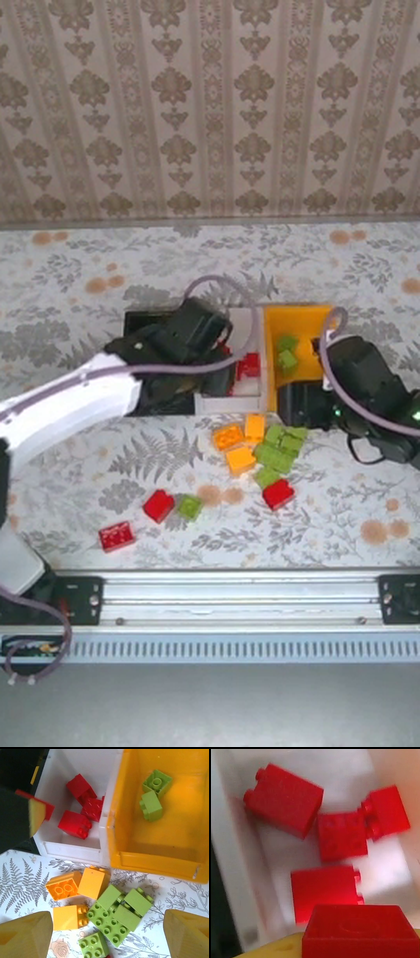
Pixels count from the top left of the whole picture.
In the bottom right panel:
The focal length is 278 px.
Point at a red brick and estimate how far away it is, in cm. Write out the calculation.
Location: (360, 954)
Opposite edges: (302, 956), (419, 956)
Apparent span = 419 - 302 = 117 px
Actual span ~ 3.0 cm
Distance = focal length * actual span / apparent span = 278 * 3.0 / 117 = 7.1 cm
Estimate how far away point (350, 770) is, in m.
0.214
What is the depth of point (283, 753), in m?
0.204
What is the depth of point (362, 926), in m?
0.082
